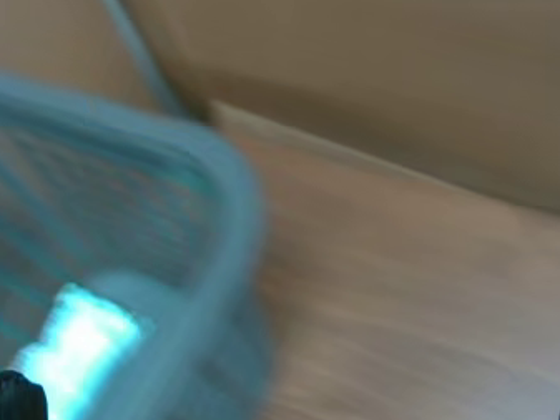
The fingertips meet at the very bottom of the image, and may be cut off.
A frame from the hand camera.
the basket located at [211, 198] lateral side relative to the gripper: left
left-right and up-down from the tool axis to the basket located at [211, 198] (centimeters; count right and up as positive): (-5.6, -7.5)
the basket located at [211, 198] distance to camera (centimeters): 35.5
